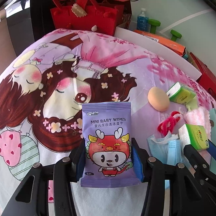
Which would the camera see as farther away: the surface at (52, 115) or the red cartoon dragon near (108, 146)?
the surface at (52, 115)

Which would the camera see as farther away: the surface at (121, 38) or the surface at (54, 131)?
the surface at (121, 38)

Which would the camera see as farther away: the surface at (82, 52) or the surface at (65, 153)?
the surface at (82, 52)

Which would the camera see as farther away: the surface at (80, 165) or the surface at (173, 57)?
the surface at (173, 57)

